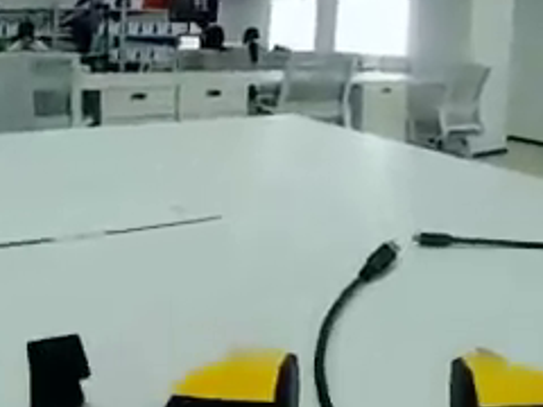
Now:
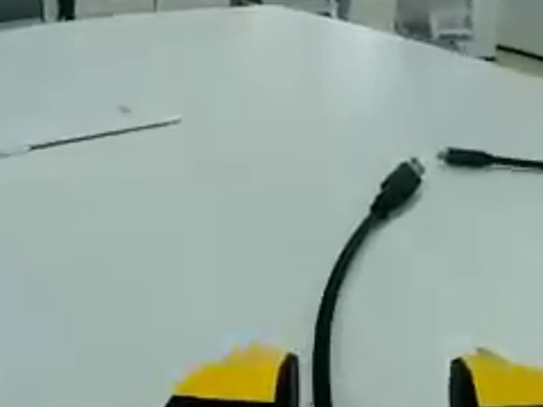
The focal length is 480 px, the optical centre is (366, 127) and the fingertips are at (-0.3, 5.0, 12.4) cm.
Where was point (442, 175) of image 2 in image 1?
[416, 252]
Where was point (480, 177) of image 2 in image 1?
[447, 252]
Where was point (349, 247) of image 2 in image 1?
[343, 299]
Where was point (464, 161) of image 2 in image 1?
[435, 242]
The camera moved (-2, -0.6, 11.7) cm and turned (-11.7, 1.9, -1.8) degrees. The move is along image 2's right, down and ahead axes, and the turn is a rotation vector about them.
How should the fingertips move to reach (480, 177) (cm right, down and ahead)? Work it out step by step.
In image 1: (447, 252)
Lens distortion: small
Corrected for the turn = (447, 252) rotated by (11.7, -1.9, 1.8) degrees = (426, 153)
Shift in x = 426 - 480 = -54 px
Pixels from centre = 426 - 366 = 60 px
Depth = (focal length × move right - pixels from centre × move ahead) / shift = (480 × (-2) - 60 × 11.7) / (-54) = (-960 - 702) / (-54) = -1662 / (-54) = 30.8 cm
Right of the camera ≈ 7.5 cm
Down from the camera ≈ 3.3 cm
Offset = (right, down, depth) - fingertips = (7.5, 3.3, 30.8) - (-0.3, 5.0, 12.4) = (7.8, -1.7, 18.4) cm
Would the fingertips close on that exact spot? no
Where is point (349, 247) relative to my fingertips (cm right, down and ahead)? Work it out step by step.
In image 1: (343, 299)
Lens distortion: too large to triangulate
Depth by eye ≈ 20.8 cm
Right of the camera = (x - centre x) × depth / focal length = (349 - 366) × 20.8 / 480 = -0.7 cm
Down from the camera = (y - centre y) × depth / focal length = (247 - 127) × 20.8 / 480 = 5.2 cm
Offset = (right, down, depth) - fingertips = (-0.7, 5.2, 20.8) - (-0.3, 5.0, 12.4) = (-0.4, 0.2, 8.4) cm
Would the fingertips close on that exact spot? no
